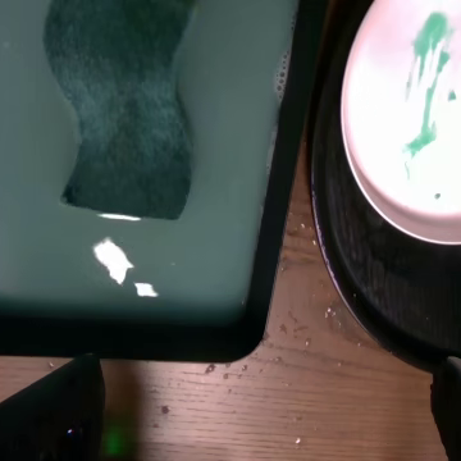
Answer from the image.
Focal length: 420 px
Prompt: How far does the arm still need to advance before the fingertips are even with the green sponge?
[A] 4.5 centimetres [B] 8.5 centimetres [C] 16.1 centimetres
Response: [C] 16.1 centimetres

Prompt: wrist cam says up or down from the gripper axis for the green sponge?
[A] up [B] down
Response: [A] up

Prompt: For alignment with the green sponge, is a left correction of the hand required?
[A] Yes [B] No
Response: [A] Yes

